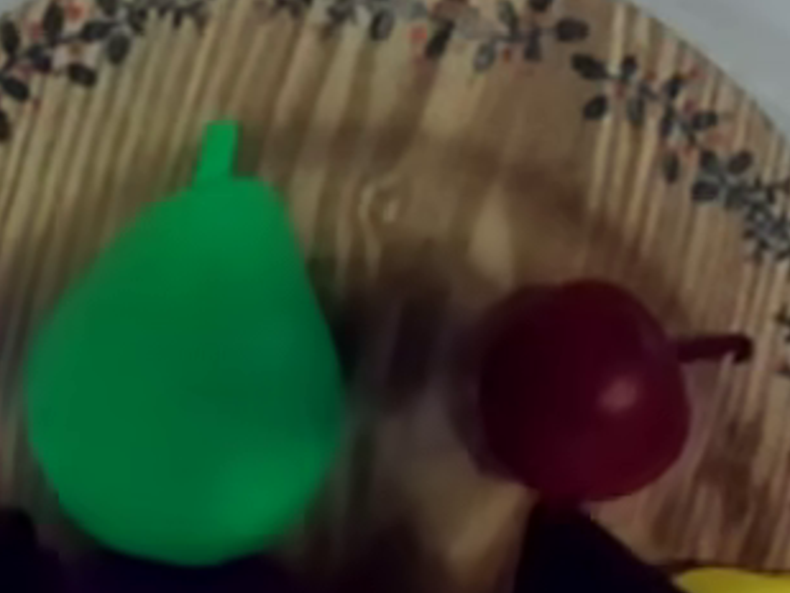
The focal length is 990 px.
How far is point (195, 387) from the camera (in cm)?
19.2
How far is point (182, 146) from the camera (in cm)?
24.3
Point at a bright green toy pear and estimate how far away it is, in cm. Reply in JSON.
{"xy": [182, 369], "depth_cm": 19.2}
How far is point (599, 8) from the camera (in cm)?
23.2
